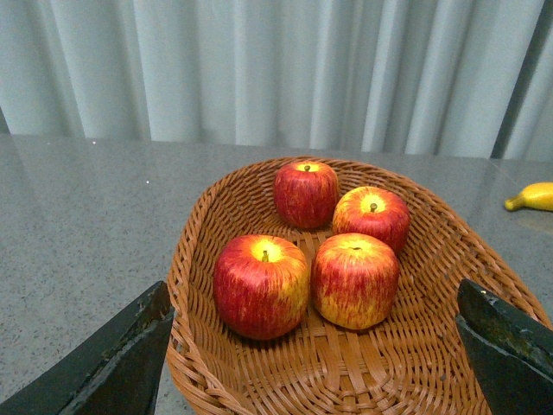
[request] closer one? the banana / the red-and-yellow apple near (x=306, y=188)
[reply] the red-and-yellow apple
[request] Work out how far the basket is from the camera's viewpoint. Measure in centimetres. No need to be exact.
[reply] around 24 cm
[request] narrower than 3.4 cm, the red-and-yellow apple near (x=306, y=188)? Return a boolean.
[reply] false
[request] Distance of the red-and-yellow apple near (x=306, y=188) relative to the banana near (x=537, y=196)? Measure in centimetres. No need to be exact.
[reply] around 34 cm
